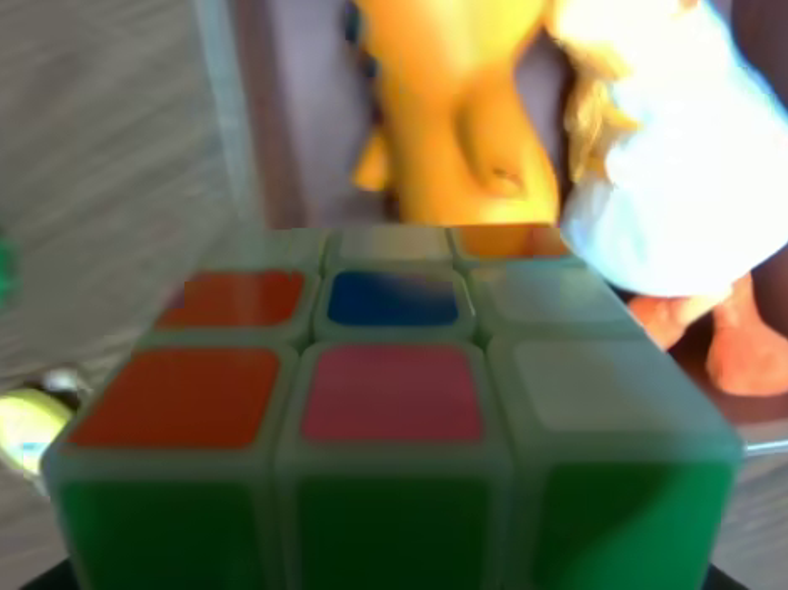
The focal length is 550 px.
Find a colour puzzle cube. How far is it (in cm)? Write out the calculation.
Position in the image: (393, 416)
Edge pixels: (86, 408), (713, 408)
Span in the image = 713 - 86 = 627 px
Actual span ~ 6.1 cm
Distance = focal length * actual span / span in the image = 550 * 6.1 / 627 = 5.4 cm
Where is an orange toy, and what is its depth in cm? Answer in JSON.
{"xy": [453, 153], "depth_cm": 17.8}
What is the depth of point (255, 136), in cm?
15.6
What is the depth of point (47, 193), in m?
0.239
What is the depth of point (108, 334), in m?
0.259
